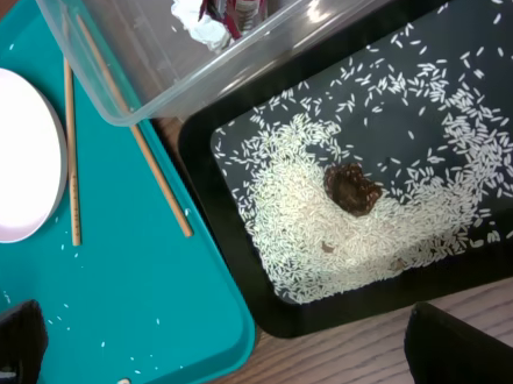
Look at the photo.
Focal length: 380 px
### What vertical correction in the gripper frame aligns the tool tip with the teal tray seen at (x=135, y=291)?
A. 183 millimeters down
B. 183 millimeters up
A.

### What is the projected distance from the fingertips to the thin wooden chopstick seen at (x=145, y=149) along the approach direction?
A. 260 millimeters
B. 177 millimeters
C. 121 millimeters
A.

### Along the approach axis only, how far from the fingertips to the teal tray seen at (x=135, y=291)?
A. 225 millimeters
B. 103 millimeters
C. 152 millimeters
A.

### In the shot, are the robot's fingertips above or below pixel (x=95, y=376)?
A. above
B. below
A.

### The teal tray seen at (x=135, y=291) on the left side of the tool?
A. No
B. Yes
B.

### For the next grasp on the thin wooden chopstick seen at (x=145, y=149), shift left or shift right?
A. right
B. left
B.

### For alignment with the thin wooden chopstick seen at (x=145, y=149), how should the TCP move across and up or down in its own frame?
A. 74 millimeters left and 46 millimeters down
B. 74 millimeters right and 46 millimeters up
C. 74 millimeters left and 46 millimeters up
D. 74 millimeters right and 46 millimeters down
A.

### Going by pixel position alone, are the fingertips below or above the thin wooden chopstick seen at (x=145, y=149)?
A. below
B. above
A.

